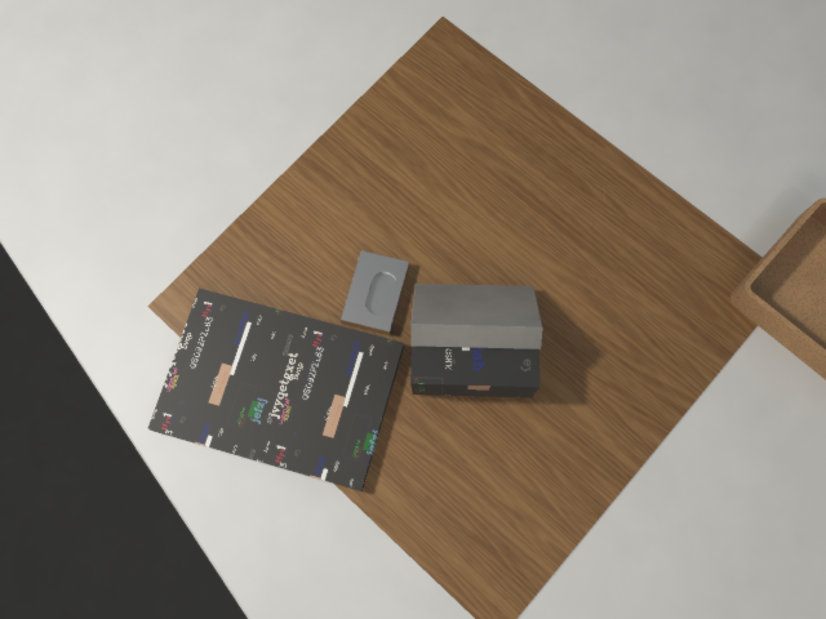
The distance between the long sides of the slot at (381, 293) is 2 cm.
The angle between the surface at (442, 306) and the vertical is 42 deg.
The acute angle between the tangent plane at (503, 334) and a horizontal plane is 42 deg.
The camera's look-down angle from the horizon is 75 deg.
